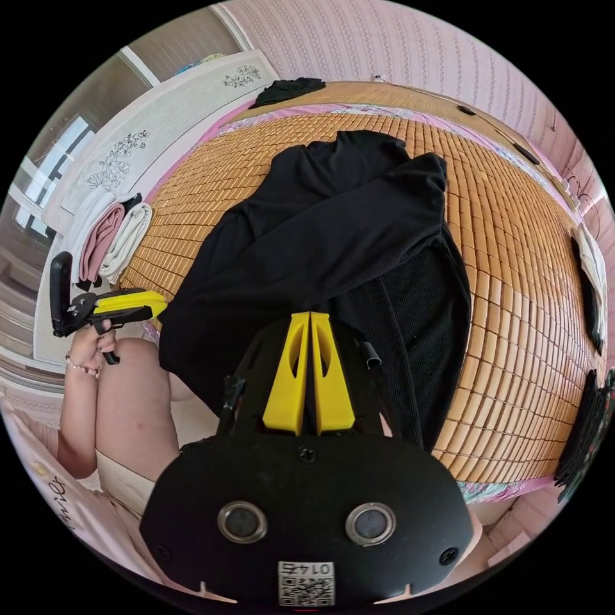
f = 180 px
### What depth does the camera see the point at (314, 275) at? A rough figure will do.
Around 22 centimetres.

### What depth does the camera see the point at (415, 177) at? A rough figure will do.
Around 21 centimetres.

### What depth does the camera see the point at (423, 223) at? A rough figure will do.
Around 20 centimetres.

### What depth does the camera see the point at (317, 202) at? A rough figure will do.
Around 25 centimetres.

